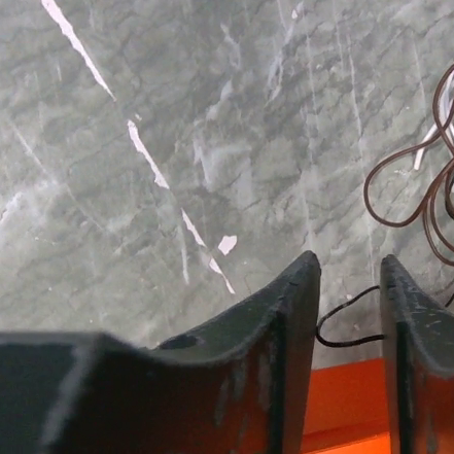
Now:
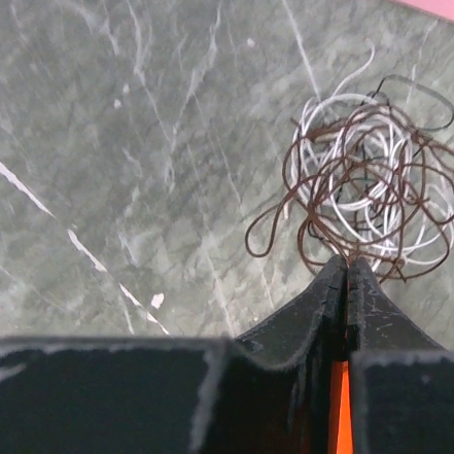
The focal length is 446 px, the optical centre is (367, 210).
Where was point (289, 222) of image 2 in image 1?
[418, 176]
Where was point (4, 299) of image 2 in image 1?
[27, 196]
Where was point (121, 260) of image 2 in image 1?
[191, 179]
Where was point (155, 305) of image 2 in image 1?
[223, 249]
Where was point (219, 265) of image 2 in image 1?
[317, 213]
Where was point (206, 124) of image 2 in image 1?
[337, 15]
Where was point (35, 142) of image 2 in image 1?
out of view
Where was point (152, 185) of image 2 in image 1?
[251, 84]
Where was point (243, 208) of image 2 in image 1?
[362, 143]
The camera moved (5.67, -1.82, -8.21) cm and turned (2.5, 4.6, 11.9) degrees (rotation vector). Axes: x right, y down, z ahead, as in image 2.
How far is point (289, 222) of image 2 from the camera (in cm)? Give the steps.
Same point in image 1: (418, 176)
Lens distortion: small
With the camera's turn undone = (418, 176) rotated by (-2.5, -4.6, -11.9) degrees = (376, 190)
Shift in x = 376 − 289 = 87 px
Pixels from centre = 376 − 367 = 9 px
Depth = (focal length × move right − pixels from centre × move ahead) / shift = (446 × 5.67 − 9 × (-8.21)) / 87 = (2528.82 − (-73.89)) / 87 = 2602.71 / 87 = 29.9 cm
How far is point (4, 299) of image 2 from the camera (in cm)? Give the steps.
Same point in image 1: (27, 196)
Lens distortion: too large to triangulate
Estimated depth ≈ 24.0 cm
